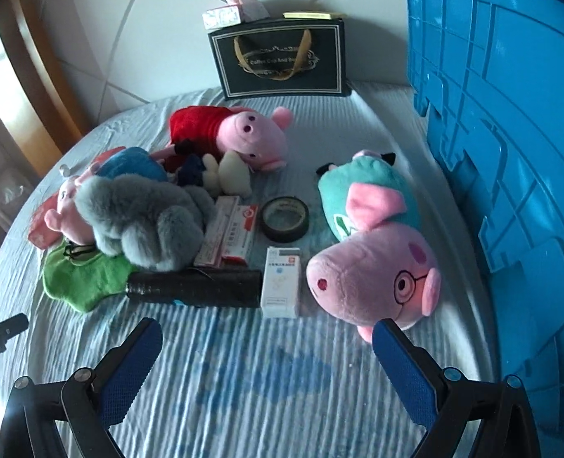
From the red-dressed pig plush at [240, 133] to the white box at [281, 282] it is 16.7 centimetres.
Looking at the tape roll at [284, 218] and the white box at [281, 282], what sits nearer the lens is the white box.
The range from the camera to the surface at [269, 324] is 22.1 centimetres.
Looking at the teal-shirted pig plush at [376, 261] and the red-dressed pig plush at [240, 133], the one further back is the red-dressed pig plush.
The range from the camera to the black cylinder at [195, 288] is 22.5 centimetres.
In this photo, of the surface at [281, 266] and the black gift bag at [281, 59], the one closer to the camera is the surface at [281, 266].
